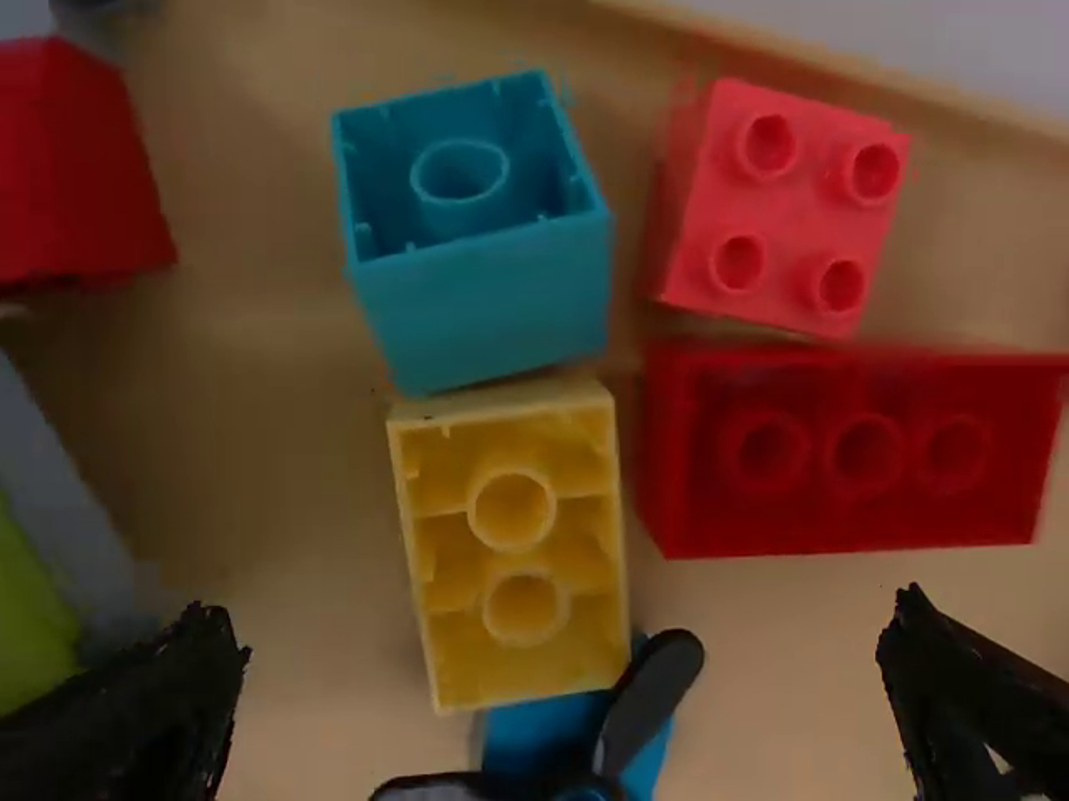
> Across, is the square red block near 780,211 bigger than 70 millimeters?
no
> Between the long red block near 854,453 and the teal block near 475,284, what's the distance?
roughly 69 millimeters
